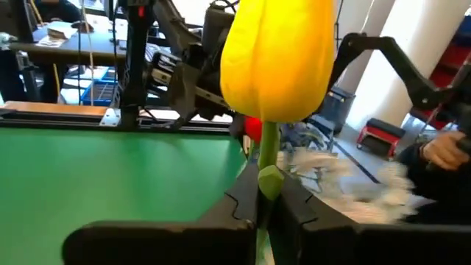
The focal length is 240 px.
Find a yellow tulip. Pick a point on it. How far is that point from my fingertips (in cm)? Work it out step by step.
Where the fingertips would meet: pixel (259, 176), depth ≈ 11.0 cm
Yellow tulip: pixel (276, 59), depth ≈ 7.3 cm
Forward = object depth − fingertip depth = 7.3 − 11.0 = -3.7 cm
Right of the fingertips ≈ 0.2 cm
Down from the fingertips ≈ -4.2 cm
Distance = √(forward² + right² + down²) = √((-3.7)² + 0.2² + (-4.2)²) = 5.6 cm
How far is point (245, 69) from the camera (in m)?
0.078
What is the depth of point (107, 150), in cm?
65.9
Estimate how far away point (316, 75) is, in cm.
7.3
